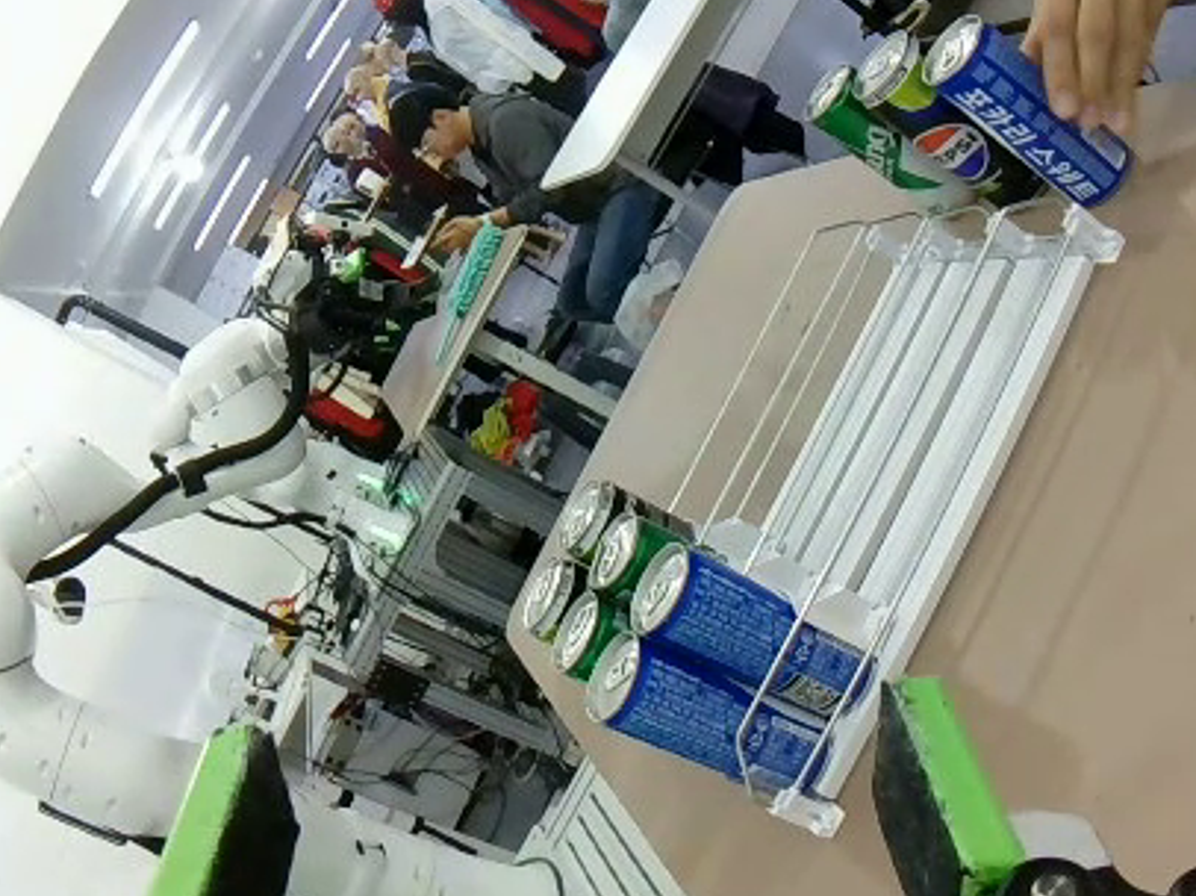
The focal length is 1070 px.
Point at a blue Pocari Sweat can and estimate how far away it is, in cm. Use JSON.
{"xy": [646, 697], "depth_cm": 53.4}
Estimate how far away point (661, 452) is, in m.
1.05
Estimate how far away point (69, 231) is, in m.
4.22
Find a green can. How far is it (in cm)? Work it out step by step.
Pixel: (634, 537)
Opposite edges: (591, 585), (655, 524)
Size in the image = √((655 − 591)² + (585 − 524)²) = 88 px
Real size ≈ 5.3 cm
Distance = focal length × real size ÷ size in the image = 1070 × 5.3 ÷ 88 = 64.4 cm
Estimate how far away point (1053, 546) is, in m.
0.52
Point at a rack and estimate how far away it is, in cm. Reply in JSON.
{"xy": [914, 328], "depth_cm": 72.0}
